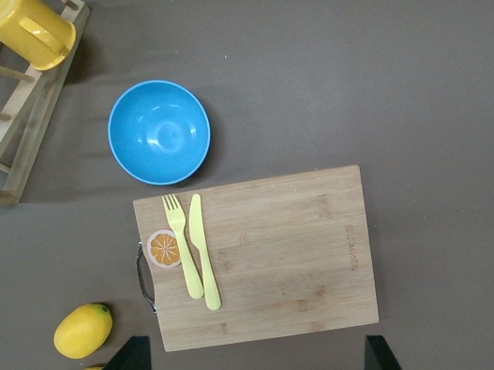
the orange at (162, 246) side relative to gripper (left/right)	left
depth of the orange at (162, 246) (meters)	0.525
